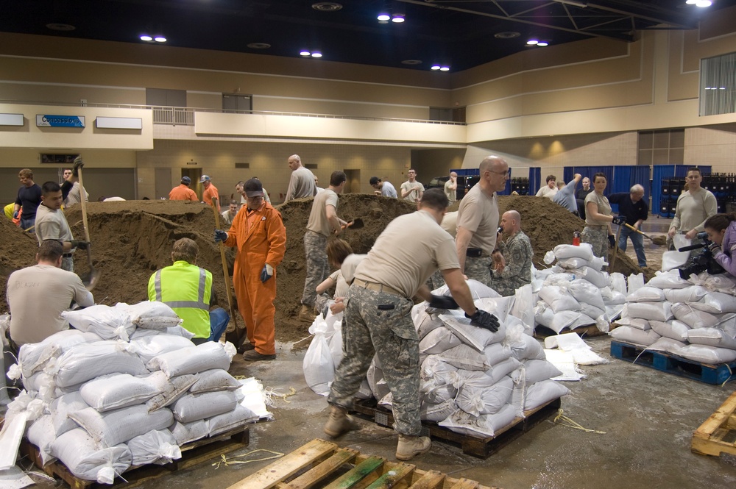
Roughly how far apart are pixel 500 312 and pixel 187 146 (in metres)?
22.0

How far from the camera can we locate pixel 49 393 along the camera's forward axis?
3520 millimetres

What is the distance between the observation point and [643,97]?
22.3 meters

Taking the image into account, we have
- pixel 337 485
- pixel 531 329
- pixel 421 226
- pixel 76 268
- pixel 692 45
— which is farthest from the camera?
pixel 692 45

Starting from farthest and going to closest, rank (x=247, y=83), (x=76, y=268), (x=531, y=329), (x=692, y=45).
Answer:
(x=247, y=83), (x=692, y=45), (x=76, y=268), (x=531, y=329)

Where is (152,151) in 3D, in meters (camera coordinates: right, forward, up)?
(-8.68, 23.70, 3.77)

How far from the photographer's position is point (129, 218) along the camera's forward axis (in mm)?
8008

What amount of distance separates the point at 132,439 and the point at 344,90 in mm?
25756

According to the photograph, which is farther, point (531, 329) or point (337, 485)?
point (531, 329)

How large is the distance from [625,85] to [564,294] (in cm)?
1904

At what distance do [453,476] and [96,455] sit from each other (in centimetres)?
201

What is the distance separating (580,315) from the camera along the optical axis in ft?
22.5

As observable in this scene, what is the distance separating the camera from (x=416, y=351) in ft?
12.0

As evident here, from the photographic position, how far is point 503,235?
6.18 metres

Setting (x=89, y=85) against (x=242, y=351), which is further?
(x=89, y=85)

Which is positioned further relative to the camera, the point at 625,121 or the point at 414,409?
the point at 625,121

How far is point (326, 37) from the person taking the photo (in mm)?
24953

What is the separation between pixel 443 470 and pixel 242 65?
2482 cm

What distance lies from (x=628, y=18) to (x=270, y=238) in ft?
64.5

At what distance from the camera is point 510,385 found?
4.02 metres

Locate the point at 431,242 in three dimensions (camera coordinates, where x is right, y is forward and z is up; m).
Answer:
(0.39, 3.58, 0.01)

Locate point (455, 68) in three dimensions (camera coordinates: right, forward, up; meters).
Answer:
(4.43, 29.84, 8.96)

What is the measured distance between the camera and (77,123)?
21.3 metres
